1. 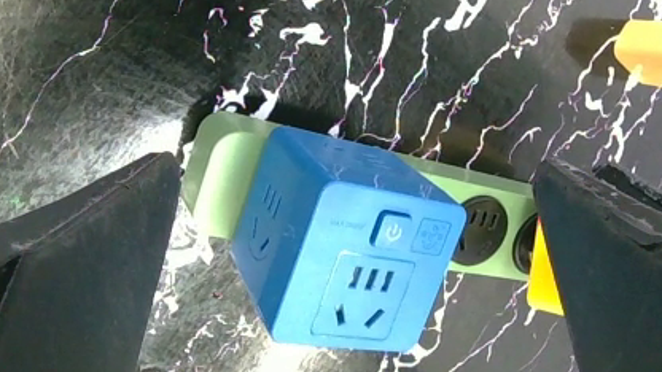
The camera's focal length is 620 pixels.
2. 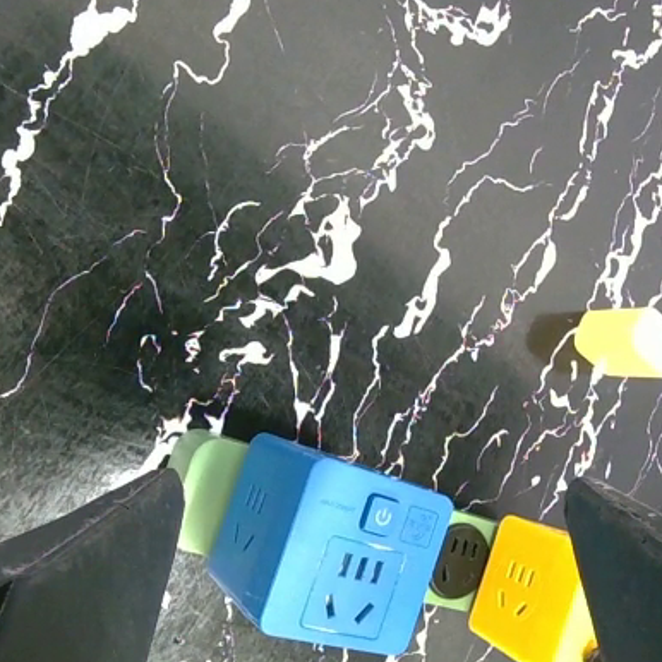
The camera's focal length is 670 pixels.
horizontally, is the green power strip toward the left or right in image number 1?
left
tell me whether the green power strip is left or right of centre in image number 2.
left
